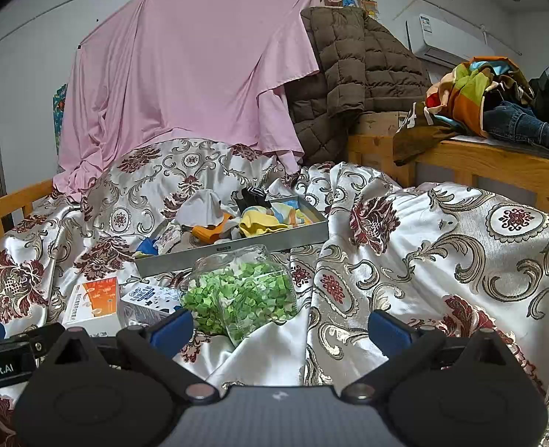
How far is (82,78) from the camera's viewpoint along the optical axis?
0.97 meters

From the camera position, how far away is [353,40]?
0.74m

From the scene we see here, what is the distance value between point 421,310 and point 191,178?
0.69 meters

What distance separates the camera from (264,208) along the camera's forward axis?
0.51m

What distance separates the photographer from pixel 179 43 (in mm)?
1051

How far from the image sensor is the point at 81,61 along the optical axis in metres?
0.95

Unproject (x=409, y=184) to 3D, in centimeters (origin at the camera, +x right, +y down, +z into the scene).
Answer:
(32.2, -9.9, 59.7)

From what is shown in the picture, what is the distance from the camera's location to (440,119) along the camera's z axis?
1.536 feet

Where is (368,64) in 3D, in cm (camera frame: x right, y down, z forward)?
(32.5, -57.1, 81.7)

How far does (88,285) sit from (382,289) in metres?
0.42

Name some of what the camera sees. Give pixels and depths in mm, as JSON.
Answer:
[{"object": "pink sheet", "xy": [189, 84], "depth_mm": 1102}, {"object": "shiny floral quilt", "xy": [443, 247], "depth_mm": 309}, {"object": "brown padded jacket", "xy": [354, 73], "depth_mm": 728}]

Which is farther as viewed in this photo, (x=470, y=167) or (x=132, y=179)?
(x=132, y=179)

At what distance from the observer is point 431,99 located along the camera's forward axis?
19.60 inches

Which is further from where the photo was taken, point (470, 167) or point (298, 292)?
point (470, 167)

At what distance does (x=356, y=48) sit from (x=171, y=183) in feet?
2.36

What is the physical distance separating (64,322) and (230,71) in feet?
3.96

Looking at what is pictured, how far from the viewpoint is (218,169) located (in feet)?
2.60

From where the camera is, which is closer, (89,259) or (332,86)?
(89,259)
